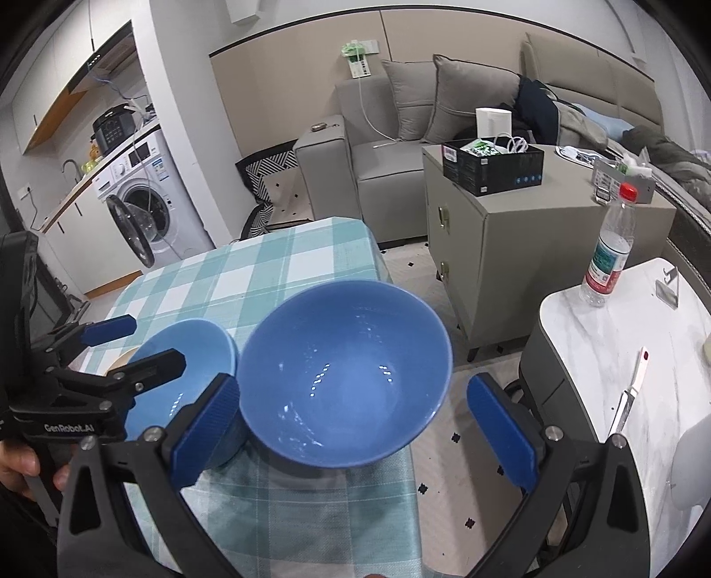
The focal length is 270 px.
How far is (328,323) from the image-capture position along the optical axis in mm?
272

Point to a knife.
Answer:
(630, 395)

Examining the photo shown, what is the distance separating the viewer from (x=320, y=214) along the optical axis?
3.447 feet

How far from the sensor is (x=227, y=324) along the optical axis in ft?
1.273

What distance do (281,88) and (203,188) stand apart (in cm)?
77.7

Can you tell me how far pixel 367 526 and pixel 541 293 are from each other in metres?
0.560

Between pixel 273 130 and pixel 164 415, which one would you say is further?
pixel 273 130

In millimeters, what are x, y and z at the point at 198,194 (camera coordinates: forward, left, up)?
(1172, 794, 518)

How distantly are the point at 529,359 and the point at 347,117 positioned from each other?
4.792 ft

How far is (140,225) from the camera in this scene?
3.162 ft

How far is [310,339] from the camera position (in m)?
0.270

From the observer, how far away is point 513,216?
0.380 m

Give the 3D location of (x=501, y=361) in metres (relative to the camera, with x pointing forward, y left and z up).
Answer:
(0.707, -0.438, -0.193)

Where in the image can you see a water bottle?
[611,248]

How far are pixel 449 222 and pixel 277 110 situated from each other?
1.400 meters

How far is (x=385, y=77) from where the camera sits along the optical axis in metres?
1.132

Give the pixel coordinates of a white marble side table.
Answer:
[591, 355]

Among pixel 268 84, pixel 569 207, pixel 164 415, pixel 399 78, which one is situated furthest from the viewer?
pixel 268 84

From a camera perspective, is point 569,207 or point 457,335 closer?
point 569,207

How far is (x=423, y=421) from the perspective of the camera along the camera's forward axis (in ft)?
0.527
